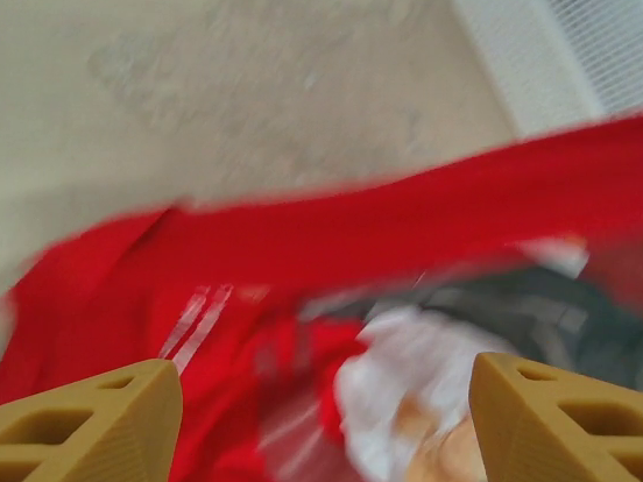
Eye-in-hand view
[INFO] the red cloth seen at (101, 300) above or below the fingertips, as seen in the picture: Above.
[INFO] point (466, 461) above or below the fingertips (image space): Below.
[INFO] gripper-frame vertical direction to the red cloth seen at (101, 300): Down.
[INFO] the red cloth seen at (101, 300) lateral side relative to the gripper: Left.
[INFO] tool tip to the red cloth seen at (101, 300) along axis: 14.0 centimetres.
